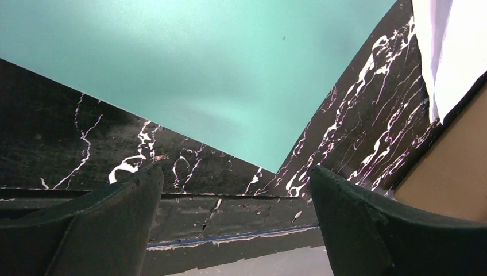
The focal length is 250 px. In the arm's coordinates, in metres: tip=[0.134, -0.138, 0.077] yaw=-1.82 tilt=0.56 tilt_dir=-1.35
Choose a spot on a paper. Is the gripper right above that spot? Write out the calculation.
Paper: at (450, 20)
Spot straight below the gripper: (196, 121)
Offset right in the picture ~ 0.316 m
Offset up in the picture ~ 0.046 m
Picture right, in the arm's axes = (cos(yaw), sin(yaw)) = (cos(-1.82), sin(-1.82)) = (-0.247, -0.969)
Picture up, in the arm's axes = (-sin(yaw), cos(yaw)) = (0.969, -0.247)
Move = offset right * picture right + offset up * picture up = 0.316 * (-0.247, -0.969) + 0.046 * (0.969, -0.247) = (-0.033, -0.318) m
Target = tip + move = (0.134, -0.138) + (-0.033, -0.318) = (0.101, -0.456) m
Length of the move = sqrt((-0.033)**2 + (-0.318)**2) = 0.320 m
Lined up (within 0.02 m)? 0.320 >= 0.02, so no
